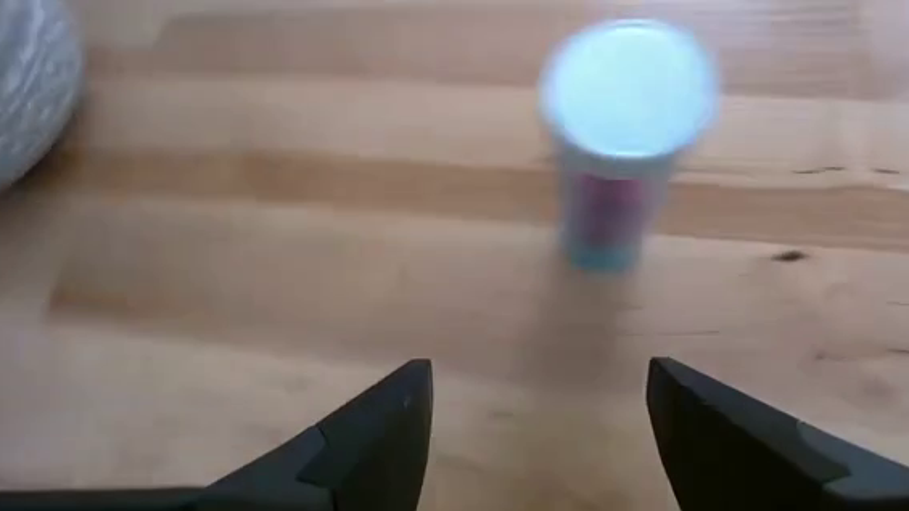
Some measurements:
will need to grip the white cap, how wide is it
Close to 2.7 centimeters.
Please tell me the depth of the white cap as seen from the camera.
I'd estimate 8.2 centimeters.
